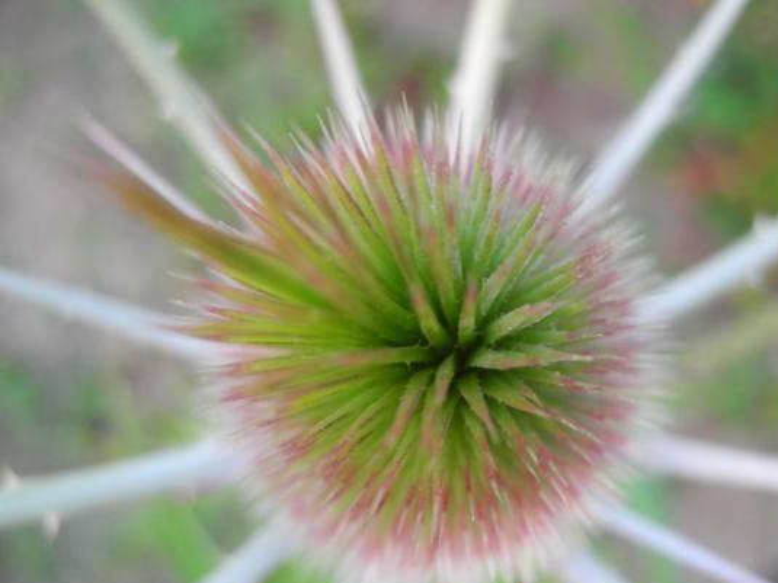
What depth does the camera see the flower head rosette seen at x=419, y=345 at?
It's 115 millimeters away.
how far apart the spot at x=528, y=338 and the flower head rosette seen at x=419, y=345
It comes to 9 millimeters.
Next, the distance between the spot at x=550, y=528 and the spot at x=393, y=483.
It's about 15 millimeters.
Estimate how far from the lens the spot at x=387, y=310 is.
Its depth is about 111 millimeters.
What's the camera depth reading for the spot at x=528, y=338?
It's about 117 millimeters away.
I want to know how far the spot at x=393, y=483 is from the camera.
That's 119 millimeters.
